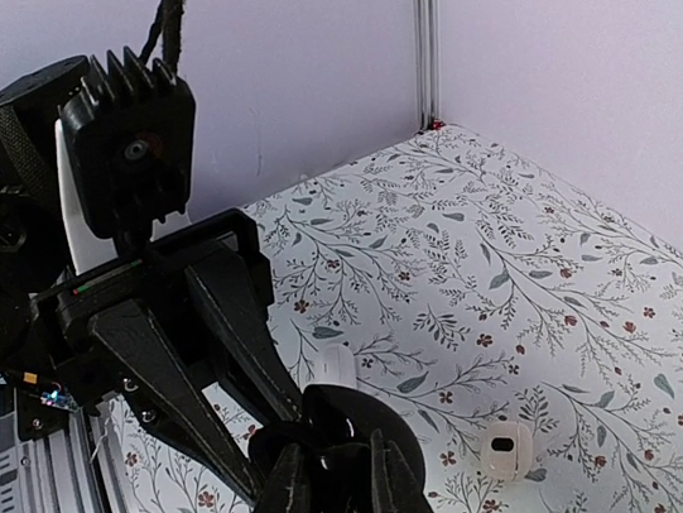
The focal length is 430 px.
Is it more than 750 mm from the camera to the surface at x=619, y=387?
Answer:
no
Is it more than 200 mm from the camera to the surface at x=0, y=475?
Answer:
yes
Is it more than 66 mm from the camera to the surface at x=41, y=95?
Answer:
yes
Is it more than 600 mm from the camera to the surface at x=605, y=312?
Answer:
no
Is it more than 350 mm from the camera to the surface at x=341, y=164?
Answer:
yes
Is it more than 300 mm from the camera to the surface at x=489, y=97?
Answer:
yes
